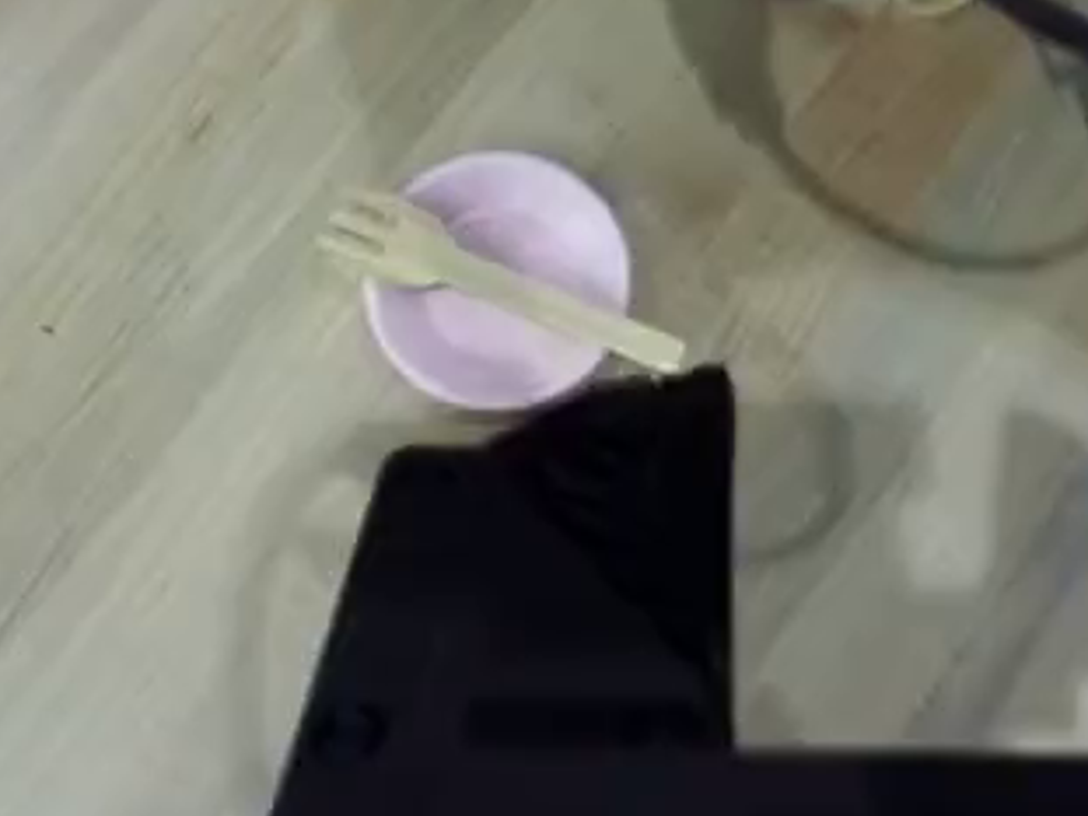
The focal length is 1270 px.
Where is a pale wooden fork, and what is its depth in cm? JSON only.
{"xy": [386, 236], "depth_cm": 37.7}
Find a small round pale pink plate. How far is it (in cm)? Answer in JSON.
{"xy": [519, 211], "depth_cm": 39.2}
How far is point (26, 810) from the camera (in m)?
0.36
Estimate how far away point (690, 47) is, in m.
0.41
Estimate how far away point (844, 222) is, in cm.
40.7
